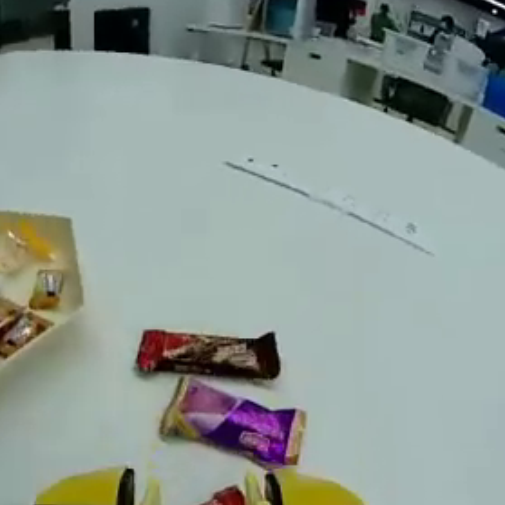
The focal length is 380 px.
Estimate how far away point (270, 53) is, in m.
2.933
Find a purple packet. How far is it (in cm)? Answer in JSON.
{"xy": [207, 413], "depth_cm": 22.4}
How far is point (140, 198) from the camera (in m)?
0.415
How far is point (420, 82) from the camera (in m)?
1.649
